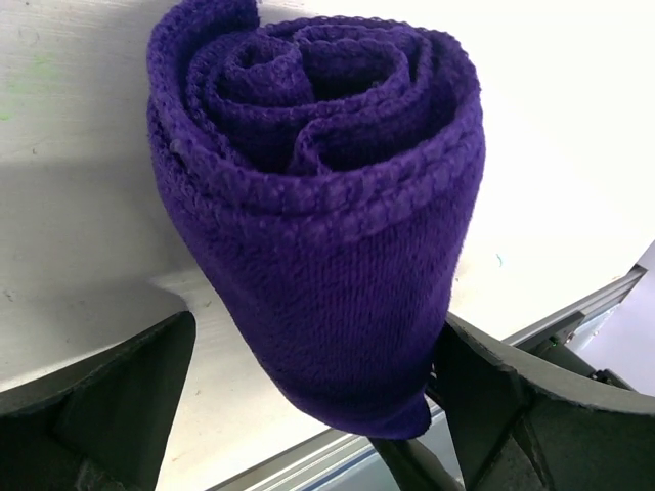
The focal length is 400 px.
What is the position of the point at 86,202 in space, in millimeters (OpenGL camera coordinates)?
(-66, 13, -106)

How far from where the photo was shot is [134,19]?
0.290 feet

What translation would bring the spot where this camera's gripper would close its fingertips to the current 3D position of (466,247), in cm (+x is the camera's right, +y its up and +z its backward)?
(8.9, 2.6, -9.7)

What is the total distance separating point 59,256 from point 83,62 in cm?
5.3

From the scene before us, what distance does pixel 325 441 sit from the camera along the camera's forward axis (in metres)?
0.30

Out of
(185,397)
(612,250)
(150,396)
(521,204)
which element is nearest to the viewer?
(150,396)

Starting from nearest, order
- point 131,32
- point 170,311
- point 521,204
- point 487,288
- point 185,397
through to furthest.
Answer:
point 131,32 < point 170,311 < point 185,397 < point 521,204 < point 487,288

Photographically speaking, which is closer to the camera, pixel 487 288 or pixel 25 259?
pixel 25 259

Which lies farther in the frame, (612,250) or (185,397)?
(612,250)

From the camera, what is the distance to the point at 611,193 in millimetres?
340

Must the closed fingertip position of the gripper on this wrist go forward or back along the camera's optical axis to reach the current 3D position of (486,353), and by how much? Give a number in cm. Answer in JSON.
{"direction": "back", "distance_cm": 5.0}

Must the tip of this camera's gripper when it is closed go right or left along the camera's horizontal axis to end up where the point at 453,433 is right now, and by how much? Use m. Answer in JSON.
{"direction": "right", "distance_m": 0.045}

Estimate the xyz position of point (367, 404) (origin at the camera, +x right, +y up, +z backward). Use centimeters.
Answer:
(0.9, -4.3, -10.9)

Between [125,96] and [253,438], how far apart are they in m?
0.21

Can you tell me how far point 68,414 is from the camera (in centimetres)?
7.5

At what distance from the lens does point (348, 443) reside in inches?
13.07

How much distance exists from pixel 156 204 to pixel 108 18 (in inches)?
1.90

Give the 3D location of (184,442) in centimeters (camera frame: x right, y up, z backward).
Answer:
(-7.6, -9.8, -20.0)

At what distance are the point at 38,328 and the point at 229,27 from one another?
104 mm

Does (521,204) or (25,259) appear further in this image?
(521,204)

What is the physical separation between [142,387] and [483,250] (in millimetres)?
221

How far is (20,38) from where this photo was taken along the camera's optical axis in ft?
0.26

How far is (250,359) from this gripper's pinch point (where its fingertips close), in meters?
0.06

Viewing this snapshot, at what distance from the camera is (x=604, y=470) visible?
58 millimetres

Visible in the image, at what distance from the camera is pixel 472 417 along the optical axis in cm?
10.5

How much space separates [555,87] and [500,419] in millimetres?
177

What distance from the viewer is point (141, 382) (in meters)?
0.10
